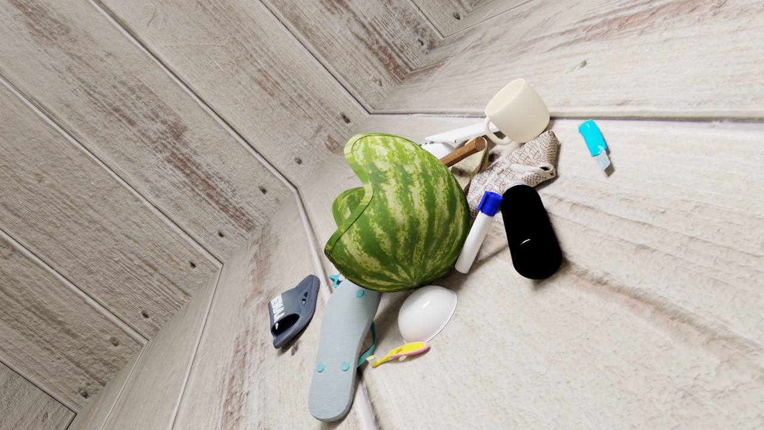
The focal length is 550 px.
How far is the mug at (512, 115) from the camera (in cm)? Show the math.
Endpoints: (489, 138), (539, 95)
True span ≈ 12.6 cm
Span in pixels = √((539 − 489)² + (138 − 95)²) = 66 px
Depth = focal length × true span / span in pixels = 550 × 12.6 / 66 = 105.0 cm
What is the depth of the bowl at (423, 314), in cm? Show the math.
Endpoints: (398, 313), (453, 313)
True span ≈ 8.4 cm
Span in pixels = 453 − 398 = 55 px
Depth = focal length × true span / span in pixels = 550 × 8.4 / 55 = 84.0 cm
